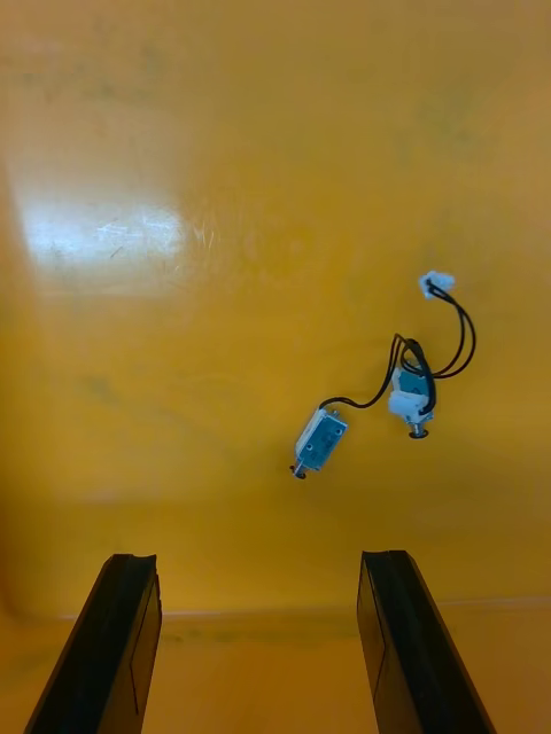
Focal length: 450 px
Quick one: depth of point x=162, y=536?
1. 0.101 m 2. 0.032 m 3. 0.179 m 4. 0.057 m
3. 0.179 m

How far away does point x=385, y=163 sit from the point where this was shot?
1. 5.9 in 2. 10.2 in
1. 5.9 in

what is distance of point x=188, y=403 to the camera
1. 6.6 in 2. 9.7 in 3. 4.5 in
1. 6.6 in

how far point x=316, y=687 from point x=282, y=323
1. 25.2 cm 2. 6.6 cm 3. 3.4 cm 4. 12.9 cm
4. 12.9 cm

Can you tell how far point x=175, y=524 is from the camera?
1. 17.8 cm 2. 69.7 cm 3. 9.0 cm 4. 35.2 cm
1. 17.8 cm

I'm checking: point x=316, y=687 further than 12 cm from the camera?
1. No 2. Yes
2. Yes

